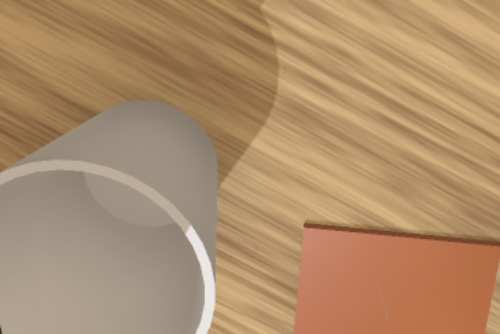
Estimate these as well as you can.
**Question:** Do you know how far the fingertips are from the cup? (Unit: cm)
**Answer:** 15.2 cm.

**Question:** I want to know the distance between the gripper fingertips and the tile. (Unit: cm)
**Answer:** 17.4 cm.

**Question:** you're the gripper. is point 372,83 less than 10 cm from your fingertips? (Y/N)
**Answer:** N.

